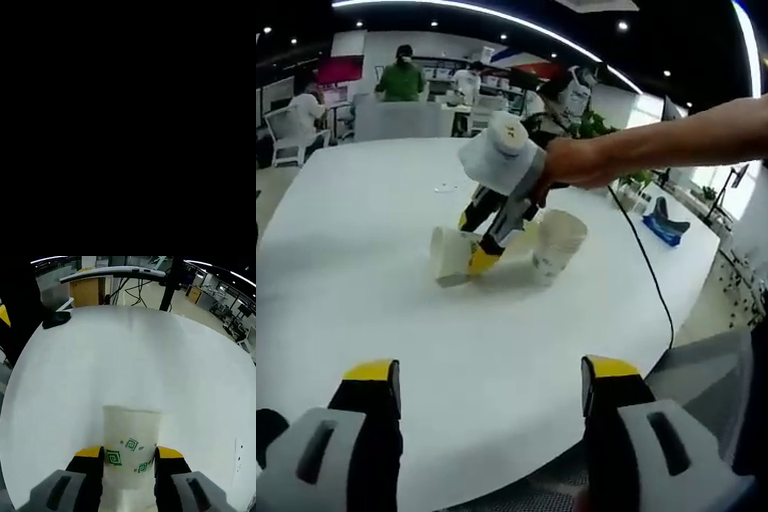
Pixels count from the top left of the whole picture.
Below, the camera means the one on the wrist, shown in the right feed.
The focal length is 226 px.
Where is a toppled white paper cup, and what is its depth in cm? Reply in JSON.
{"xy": [451, 256], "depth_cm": 31.2}
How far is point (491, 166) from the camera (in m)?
0.21
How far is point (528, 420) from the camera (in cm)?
20.5
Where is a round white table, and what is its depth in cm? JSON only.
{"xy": [355, 278], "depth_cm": 30.9}
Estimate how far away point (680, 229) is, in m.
0.59
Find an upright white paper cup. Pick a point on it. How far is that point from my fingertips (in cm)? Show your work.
Where the fingertips would meet: pixel (484, 343), depth ≈ 12.4 cm
Upright white paper cup: pixel (554, 242), depth ≈ 31.6 cm
Ahead = object depth - fingertip depth = 31.6 - 12.4 = 19.2 cm
Right of the fingertips ≈ 9.7 cm
Down from the fingertips ≈ -7.0 cm
Straight-line distance = √(ahead² + right² + down²) = √(19.2² + 9.7² + (-7.0)²) = 22.6 cm
